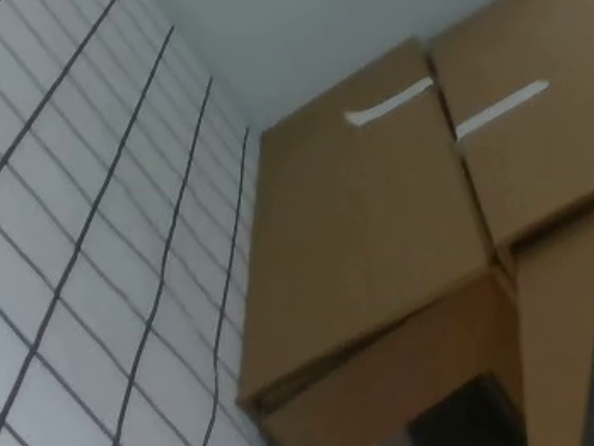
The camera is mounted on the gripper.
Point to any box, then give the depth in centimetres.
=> (393, 212), 54 cm
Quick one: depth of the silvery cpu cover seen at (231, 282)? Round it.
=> no silvery cpu cover in view
